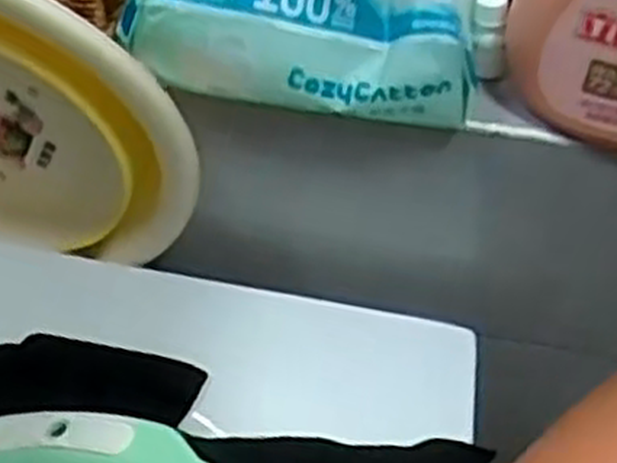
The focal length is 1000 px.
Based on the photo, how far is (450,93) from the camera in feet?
1.832

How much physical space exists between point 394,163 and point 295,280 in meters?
0.135

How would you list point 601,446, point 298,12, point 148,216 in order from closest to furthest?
1. point 601,446
2. point 298,12
3. point 148,216

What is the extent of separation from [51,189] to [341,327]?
0.697 ft

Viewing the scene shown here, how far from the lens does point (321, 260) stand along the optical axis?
0.686 m

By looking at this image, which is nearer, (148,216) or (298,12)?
(298,12)

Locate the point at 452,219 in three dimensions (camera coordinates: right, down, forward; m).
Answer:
(0.090, -0.007, 0.643)

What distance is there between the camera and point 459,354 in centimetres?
66.8

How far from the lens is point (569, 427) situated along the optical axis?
0.351m

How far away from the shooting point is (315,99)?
0.565 m

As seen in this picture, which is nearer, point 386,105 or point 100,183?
point 386,105

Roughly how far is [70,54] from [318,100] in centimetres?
14.0

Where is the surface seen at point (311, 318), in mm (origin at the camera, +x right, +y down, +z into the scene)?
(1, 58, 664)

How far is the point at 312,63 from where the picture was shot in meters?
0.556

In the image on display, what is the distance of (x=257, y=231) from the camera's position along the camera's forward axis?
0.674m

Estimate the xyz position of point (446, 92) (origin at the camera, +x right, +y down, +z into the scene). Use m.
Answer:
(0.075, -0.076, 0.557)

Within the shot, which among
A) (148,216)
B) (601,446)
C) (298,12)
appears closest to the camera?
(601,446)

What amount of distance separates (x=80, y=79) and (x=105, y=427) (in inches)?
7.22

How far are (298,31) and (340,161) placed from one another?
0.323ft

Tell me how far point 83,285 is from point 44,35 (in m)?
0.203

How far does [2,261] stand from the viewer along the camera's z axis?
637 millimetres

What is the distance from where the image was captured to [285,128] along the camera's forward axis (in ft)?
1.965

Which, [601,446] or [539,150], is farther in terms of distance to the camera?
[539,150]
